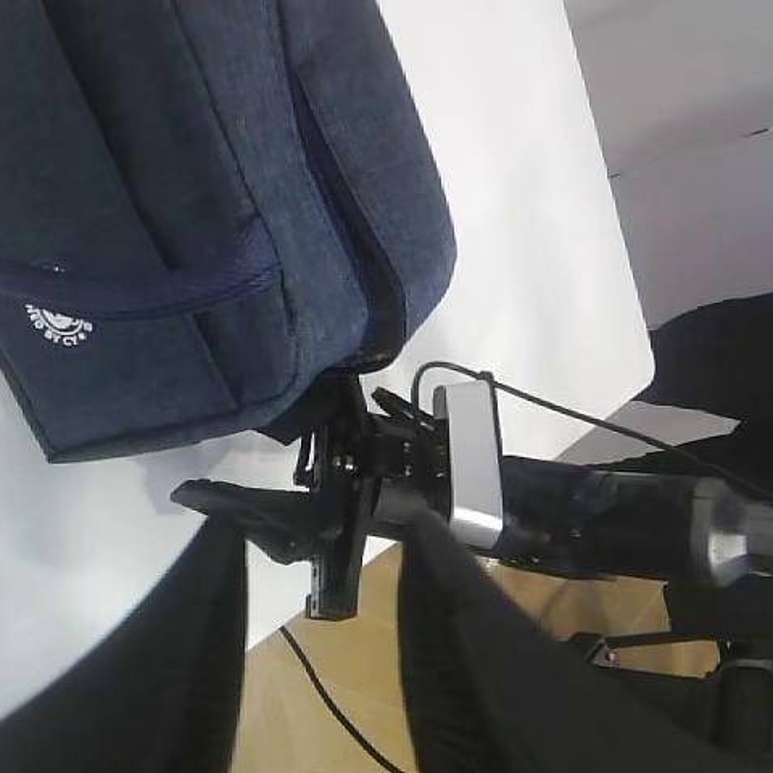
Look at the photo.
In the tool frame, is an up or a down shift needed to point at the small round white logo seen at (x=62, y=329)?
down

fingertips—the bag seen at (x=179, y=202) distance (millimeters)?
208 mm

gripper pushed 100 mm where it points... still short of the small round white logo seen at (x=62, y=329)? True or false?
true

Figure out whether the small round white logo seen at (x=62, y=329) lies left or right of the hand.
left

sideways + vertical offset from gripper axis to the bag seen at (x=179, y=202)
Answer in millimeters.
left 53 mm; up 21 mm

